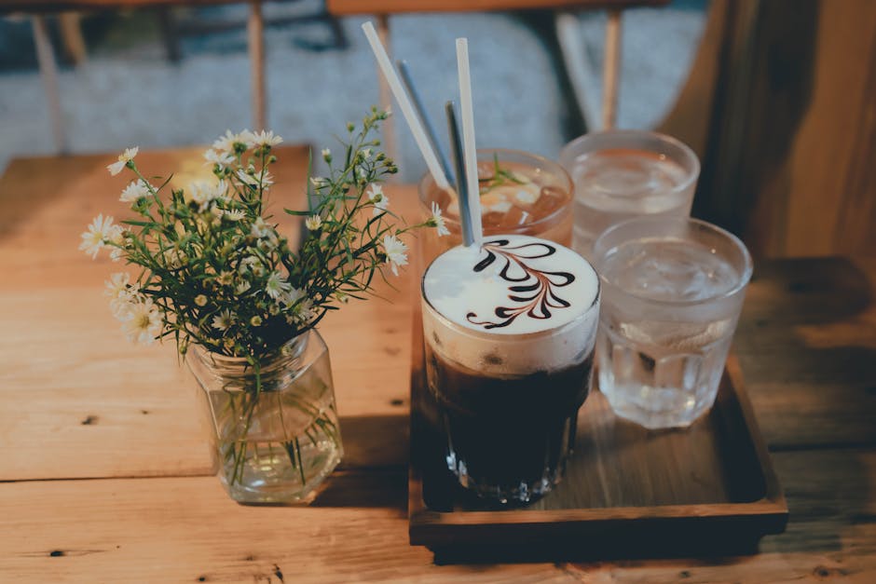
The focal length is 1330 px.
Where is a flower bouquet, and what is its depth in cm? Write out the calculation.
Location: (256, 295)
Edge pixels: (253, 133), (259, 502)
Span in pixels = sqrt((259 - 253)^2 + (502 - 133)^2) = 369 px
Physical span: about 17.7 cm
Distance = focal length * physical span / span in pixels = 1330 * 17.7 / 369 = 63.8 cm
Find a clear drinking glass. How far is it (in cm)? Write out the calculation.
Location: (510, 366)
Edge pixels: (500, 502), (519, 236)
Span in pixels = sqrt((519 - 500)^2 + (502 - 236)^2) = 267 px
Physical span: about 13.0 cm
Distance = focal length * physical span / span in pixels = 1330 * 13.0 / 267 = 64.8 cm
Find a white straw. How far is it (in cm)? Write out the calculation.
Location: (470, 139)
Edge pixels: (460, 38), (477, 247)
Span in pixels = sqrt((477 - 460)^2 + (247 - 38)^2) = 210 px
Physical span: about 10.2 cm
Distance = focal length * physical span / span in pixels = 1330 * 10.2 / 210 = 64.6 cm
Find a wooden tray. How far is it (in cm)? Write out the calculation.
Location: (607, 486)
Edge pixels: (408, 495), (777, 481)
Span in pixels = sqrt((777 - 408)^2 + (495 - 481)^2) = 369 px
Physical span: about 19.2 cm
Distance = focal length * physical span / span in pixels = 1330 * 19.2 / 369 = 69.2 cm
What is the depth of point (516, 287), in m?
0.64
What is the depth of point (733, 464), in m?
0.71
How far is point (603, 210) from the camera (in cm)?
78.2
